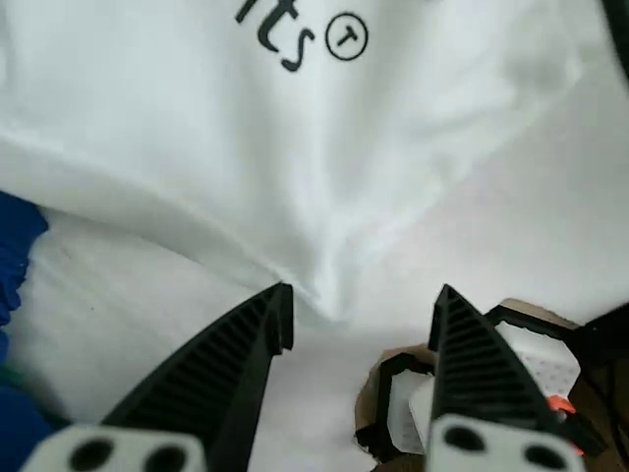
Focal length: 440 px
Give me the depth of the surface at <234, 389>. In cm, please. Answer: It's about 9.2 cm away.
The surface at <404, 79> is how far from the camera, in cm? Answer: Depth: 14.7 cm.
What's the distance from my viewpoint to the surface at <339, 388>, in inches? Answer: About 9.5 in.
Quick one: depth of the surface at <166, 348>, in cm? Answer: It's roughly 20.5 cm from the lens.
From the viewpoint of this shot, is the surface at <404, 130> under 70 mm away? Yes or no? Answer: no
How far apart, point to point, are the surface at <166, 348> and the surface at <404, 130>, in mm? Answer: 142 mm or so.
